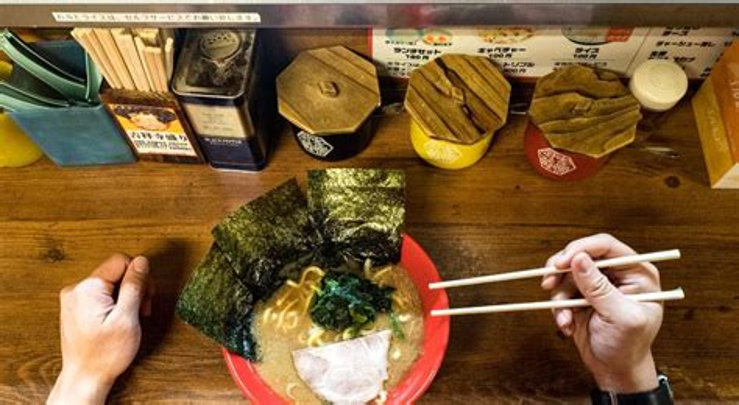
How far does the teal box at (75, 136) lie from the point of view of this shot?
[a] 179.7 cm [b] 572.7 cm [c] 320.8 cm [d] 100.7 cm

[d]

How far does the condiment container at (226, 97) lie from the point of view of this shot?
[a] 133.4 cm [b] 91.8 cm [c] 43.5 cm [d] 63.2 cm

[b]

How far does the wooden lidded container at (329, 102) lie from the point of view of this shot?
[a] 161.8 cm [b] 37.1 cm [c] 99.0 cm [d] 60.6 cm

[c]

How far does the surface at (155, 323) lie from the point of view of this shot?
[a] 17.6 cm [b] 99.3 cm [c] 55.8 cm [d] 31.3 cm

[b]

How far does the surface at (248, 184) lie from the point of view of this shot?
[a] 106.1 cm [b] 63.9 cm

[a]

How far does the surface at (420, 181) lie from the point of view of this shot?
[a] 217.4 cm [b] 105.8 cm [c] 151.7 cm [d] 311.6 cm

[b]

